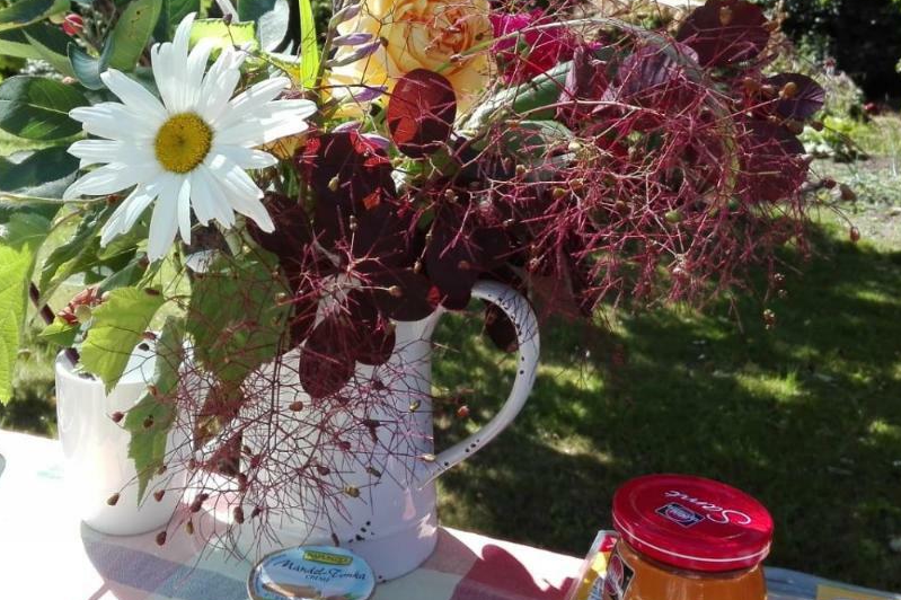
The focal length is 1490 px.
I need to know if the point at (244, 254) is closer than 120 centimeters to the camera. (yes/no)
Yes
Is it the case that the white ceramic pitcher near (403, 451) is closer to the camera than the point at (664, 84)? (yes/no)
No
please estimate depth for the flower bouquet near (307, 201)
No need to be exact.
66 centimeters
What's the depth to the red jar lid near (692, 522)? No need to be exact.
67 centimeters
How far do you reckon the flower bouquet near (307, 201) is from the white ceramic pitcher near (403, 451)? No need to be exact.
15 centimeters
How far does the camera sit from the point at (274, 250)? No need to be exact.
64 centimeters
